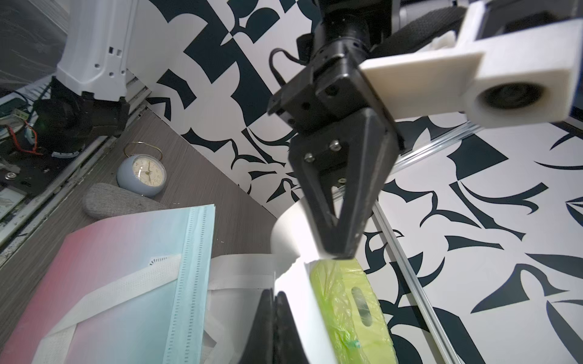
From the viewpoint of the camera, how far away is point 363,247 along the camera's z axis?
740 millimetres

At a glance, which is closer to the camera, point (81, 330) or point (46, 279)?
point (81, 330)

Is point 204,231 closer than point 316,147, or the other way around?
point 316,147

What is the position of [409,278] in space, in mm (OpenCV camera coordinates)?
(377, 257, 594)

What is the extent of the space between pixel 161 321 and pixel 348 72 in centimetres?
24.0

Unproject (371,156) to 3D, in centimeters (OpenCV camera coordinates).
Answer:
(5.0, -1.4, 11.3)

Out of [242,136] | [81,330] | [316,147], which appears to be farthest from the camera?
[242,136]

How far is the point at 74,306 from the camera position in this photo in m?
0.197

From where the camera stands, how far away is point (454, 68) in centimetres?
9.5

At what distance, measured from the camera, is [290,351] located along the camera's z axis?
2.39 inches

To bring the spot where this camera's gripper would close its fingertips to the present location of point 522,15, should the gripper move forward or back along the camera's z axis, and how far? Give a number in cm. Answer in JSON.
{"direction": "back", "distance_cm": 1.9}

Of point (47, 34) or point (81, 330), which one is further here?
point (47, 34)

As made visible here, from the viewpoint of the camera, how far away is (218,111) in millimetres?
657

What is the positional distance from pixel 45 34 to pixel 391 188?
3.364 feet

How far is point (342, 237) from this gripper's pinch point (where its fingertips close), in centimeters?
4.3

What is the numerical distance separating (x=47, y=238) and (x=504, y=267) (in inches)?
36.31

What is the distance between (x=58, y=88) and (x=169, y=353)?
347 millimetres

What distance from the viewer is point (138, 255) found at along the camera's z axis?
0.740 ft

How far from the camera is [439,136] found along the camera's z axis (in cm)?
75.4

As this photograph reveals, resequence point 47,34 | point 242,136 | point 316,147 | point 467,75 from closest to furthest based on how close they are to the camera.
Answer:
point 467,75
point 316,147
point 47,34
point 242,136

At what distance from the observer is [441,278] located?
0.560 metres

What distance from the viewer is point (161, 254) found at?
0.225m

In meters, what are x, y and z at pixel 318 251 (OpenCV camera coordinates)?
(0.022, 0.036, 0.117)

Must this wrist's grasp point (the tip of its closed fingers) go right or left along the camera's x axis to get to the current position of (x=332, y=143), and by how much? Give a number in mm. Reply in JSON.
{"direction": "right", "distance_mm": 31}

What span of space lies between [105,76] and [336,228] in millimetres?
362

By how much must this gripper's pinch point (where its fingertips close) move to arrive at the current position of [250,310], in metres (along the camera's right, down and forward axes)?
(-0.046, 0.125, 0.208)

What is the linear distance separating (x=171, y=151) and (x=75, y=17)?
34.7cm
